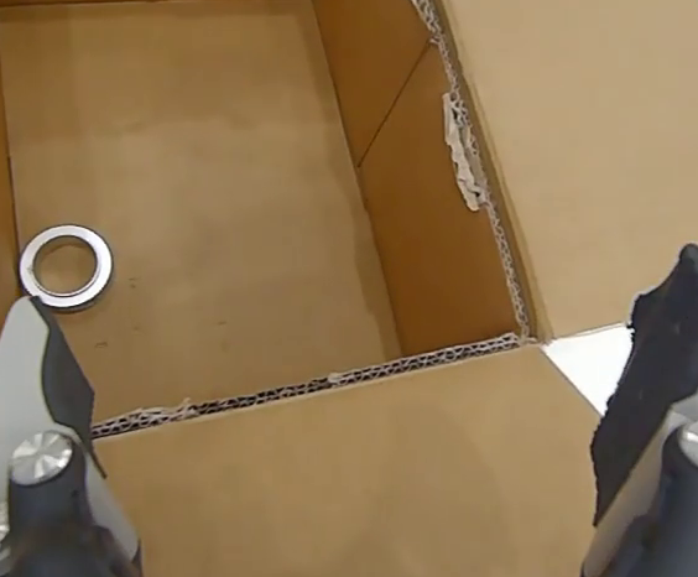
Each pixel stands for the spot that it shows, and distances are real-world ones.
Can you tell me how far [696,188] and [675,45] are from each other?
0.239 feet

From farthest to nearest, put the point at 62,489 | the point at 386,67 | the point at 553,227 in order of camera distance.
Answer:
the point at 386,67
the point at 553,227
the point at 62,489

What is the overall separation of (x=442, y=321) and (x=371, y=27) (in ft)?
0.584

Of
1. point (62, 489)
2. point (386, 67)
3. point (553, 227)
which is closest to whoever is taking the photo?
point (62, 489)

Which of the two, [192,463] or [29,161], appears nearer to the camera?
[192,463]

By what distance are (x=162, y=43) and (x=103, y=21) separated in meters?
0.041

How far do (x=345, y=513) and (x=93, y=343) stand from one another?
0.749ft

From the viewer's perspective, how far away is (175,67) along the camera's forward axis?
404mm

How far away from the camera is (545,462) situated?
19.8 centimetres

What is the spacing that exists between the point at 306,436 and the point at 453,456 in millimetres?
50

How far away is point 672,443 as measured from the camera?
73 millimetres

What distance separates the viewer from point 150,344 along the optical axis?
360mm

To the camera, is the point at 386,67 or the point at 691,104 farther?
the point at 386,67

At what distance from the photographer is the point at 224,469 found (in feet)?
0.635

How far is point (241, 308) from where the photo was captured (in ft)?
1.233

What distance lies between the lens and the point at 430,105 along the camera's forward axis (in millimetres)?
294

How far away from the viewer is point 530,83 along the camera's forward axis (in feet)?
0.863

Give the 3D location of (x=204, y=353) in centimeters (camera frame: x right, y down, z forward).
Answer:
(-8.9, 3.9, 36.5)

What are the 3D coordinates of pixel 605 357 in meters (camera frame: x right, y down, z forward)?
(0.186, 0.051, 0.427)

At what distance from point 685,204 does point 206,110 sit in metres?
0.301

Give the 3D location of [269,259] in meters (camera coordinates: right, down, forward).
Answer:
(-0.054, -0.018, 0.387)

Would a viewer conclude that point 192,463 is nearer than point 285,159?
Yes

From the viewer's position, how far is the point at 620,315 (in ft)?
0.786
